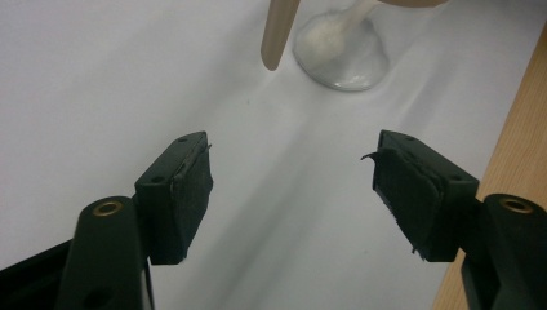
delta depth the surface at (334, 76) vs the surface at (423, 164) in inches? 5.0 inches
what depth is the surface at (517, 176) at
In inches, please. 7.9 inches
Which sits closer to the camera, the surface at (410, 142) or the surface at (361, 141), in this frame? the surface at (410, 142)
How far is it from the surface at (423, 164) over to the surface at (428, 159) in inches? 0.1 inches
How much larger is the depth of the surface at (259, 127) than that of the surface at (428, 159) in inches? 4.2 inches
